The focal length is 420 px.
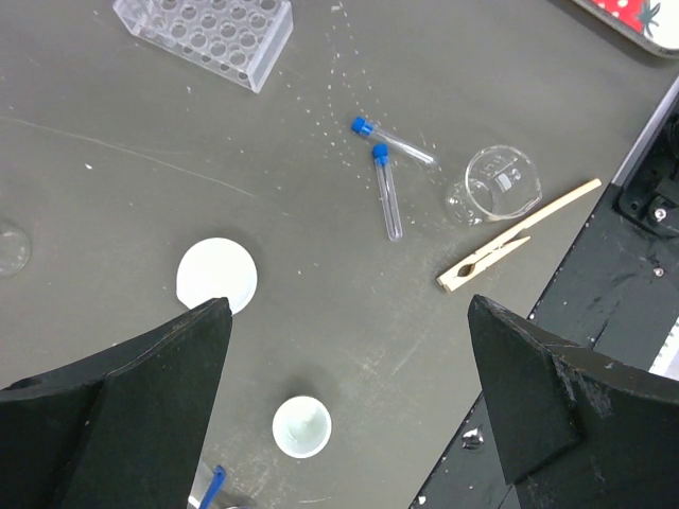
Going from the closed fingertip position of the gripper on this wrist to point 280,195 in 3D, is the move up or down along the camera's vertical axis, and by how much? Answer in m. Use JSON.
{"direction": "up", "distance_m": 0.073}

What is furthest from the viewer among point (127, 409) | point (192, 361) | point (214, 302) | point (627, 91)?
point (627, 91)

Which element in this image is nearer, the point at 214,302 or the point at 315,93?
the point at 214,302

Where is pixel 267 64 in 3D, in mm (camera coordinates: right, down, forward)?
(-70, -173, 373)

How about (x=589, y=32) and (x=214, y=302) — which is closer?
(x=214, y=302)

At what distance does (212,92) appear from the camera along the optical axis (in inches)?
15.04

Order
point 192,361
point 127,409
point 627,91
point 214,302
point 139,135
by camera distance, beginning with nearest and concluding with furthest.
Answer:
point 127,409 < point 192,361 < point 214,302 < point 139,135 < point 627,91

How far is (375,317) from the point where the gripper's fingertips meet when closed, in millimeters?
221

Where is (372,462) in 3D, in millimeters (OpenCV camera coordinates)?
(24, 178, 352)

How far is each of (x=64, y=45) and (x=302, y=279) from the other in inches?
12.24

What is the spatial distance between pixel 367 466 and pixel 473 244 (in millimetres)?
215

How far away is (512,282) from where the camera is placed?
375mm

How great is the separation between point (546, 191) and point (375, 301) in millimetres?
194

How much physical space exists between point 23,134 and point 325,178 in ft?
0.899

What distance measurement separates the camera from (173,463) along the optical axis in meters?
0.103

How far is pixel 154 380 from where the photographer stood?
9.3 cm

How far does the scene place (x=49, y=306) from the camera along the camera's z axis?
35.3 cm

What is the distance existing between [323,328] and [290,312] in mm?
32

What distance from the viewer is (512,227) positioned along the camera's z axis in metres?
0.372

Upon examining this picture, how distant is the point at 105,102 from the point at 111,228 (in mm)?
118

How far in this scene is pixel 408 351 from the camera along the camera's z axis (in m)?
0.364

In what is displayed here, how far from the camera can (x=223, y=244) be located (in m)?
0.344

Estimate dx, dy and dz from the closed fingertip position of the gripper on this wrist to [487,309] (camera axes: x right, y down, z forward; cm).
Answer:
(4.4, -0.2, -2.0)

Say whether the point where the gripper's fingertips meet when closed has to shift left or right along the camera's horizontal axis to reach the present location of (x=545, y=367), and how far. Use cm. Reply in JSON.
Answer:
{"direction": "right", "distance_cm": 4.3}

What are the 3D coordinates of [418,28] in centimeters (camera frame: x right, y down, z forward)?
(7.2, -22.1, 39.9)

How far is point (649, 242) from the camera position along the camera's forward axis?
15.07 inches

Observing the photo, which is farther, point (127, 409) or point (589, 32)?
point (589, 32)
